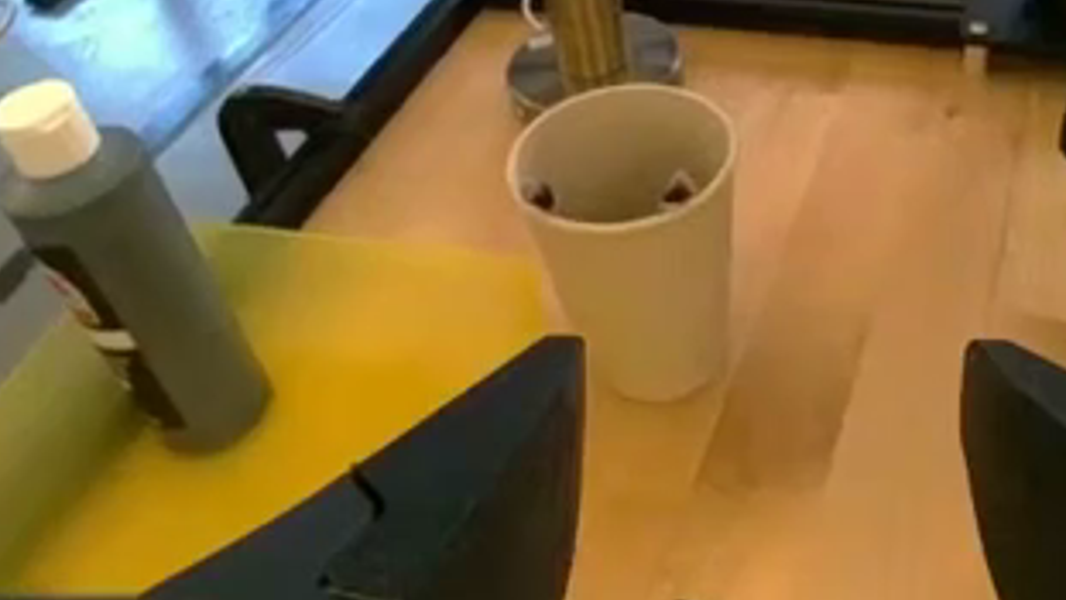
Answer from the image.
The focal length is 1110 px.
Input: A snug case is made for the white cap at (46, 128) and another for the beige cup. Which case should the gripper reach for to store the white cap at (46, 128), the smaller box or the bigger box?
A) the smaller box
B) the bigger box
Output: A)
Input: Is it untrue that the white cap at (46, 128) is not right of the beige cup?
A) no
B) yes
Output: A)
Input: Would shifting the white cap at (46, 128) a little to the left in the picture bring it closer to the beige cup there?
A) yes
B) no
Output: B)
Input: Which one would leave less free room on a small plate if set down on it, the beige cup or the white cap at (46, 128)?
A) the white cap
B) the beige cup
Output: B)
